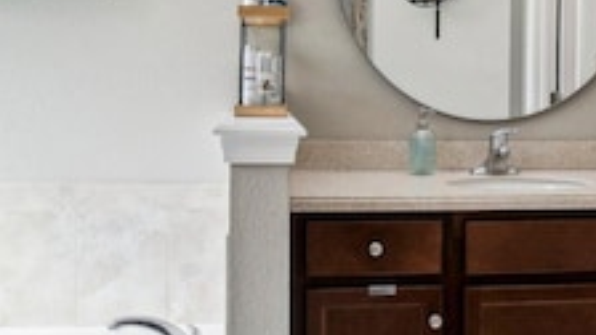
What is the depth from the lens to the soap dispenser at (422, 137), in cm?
241.6
